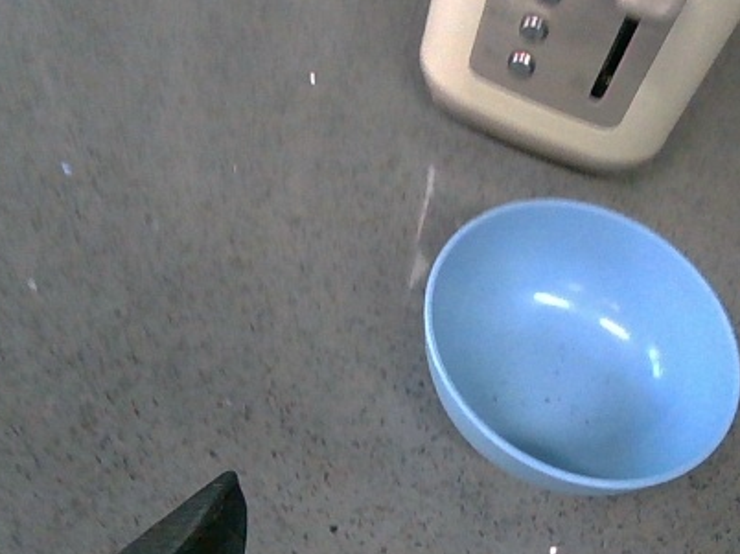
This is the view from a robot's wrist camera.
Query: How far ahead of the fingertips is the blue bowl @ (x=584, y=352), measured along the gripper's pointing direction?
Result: Roughly 23 cm.
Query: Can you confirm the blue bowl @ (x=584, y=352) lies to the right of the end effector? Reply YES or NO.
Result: YES.
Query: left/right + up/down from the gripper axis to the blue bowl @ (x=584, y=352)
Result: 4 cm right, 11 cm down.
